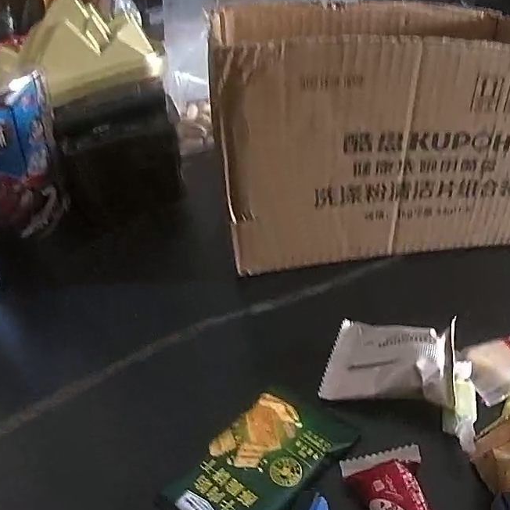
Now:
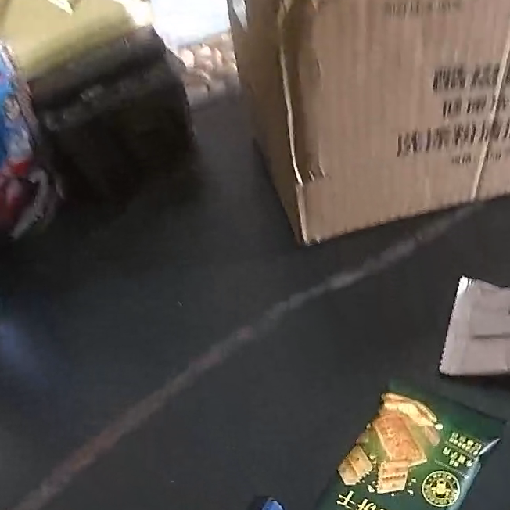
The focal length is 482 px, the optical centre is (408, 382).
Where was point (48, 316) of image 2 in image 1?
[34, 303]
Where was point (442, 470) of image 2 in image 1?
[290, 457]
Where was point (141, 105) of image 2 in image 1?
[142, 146]
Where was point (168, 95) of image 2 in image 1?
[165, 142]
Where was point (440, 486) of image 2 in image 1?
[285, 470]
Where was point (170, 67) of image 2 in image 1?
[168, 118]
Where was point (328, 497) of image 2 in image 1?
[196, 463]
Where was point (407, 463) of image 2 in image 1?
[264, 447]
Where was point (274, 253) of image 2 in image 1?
[218, 280]
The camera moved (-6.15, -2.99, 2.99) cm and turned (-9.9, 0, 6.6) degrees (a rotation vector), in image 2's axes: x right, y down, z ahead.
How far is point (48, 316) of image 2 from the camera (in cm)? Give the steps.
Match in image 1: (34, 303)
Lens distortion: too large to triangulate
Depth ≈ 21.6 cm
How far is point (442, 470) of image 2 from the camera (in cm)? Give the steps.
Match in image 1: (290, 457)
Lens distortion: small
Corrected for the turn = (290, 457) rotated by (9.9, 0, -6.6) degrees = (296, 386)
Disparity in x = 296 - 442 = -146 px
Pixels from centre = 296 - 408 = -112 px
Depth = (focal length * move right - pixels from centre * move ahead) / disparity = (482 * (-6.15) - (-112) * 2.99) / (-146) = (-2964.3 - (-334.88)) / (-146) = -2629.42 / (-146) = 18.0 cm
